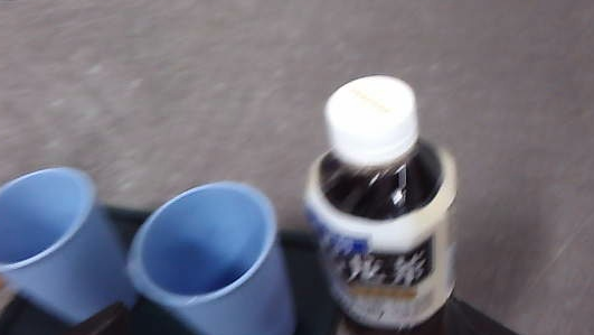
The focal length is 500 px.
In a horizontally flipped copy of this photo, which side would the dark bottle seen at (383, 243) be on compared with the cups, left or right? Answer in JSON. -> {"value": "left"}
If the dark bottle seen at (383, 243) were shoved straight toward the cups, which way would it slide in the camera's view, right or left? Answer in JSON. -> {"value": "left"}
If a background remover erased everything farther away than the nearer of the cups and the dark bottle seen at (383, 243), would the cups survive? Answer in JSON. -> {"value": "no"}
